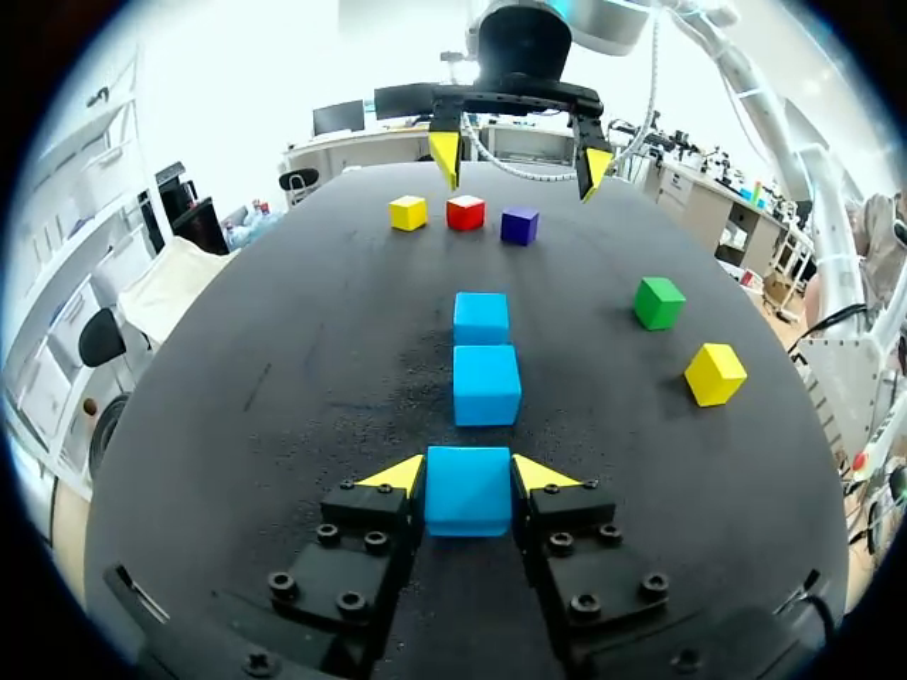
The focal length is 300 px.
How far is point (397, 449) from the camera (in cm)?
14.4
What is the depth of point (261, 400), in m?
0.160
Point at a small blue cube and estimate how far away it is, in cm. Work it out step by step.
Position in the image: (479, 312)
Edges: (454, 318), (508, 318)
Span in pixels = 508 - 454 = 54 px
Real span ~ 3.0 cm
Distance from the camera = focal length * real span / span in pixels = 300 * 3.0 / 54 = 16.7 cm
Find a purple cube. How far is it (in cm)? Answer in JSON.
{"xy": [520, 220], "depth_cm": 27.3}
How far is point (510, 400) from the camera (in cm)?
13.5
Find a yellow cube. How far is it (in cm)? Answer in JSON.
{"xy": [407, 211], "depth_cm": 29.6}
